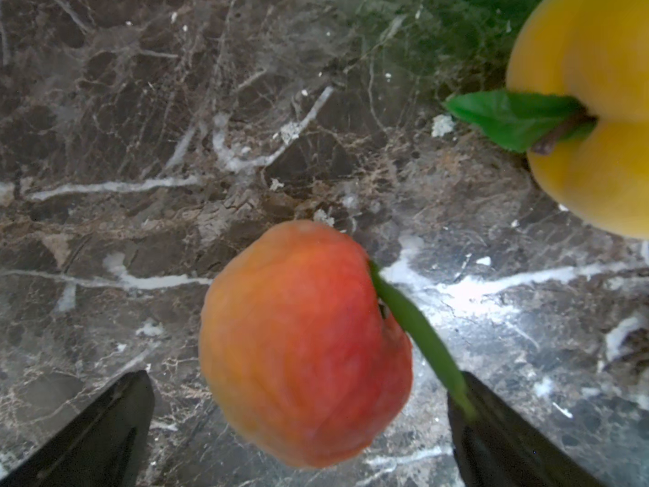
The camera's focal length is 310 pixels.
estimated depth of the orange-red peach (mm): 75
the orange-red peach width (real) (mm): 51
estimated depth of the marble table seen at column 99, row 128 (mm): 138
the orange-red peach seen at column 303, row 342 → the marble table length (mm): 128
